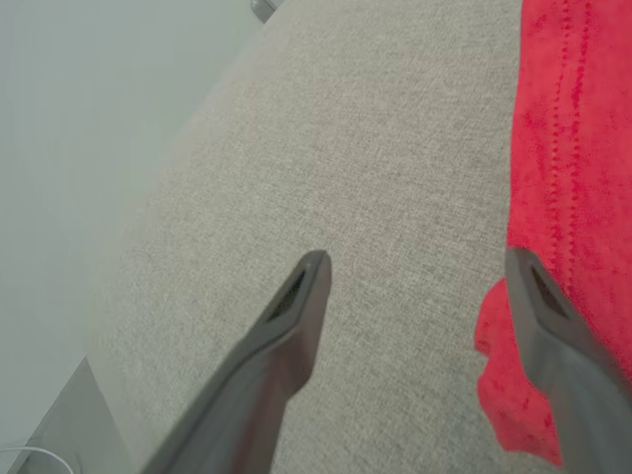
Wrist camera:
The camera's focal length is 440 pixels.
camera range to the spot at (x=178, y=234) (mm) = 351
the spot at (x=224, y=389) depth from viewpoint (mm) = 76
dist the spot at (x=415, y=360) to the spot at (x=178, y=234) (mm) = 243
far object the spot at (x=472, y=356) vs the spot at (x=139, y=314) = spot at (x=139, y=314)
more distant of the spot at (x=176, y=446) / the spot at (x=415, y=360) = spot at (x=415, y=360)
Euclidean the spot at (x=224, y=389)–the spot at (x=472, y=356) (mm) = 95
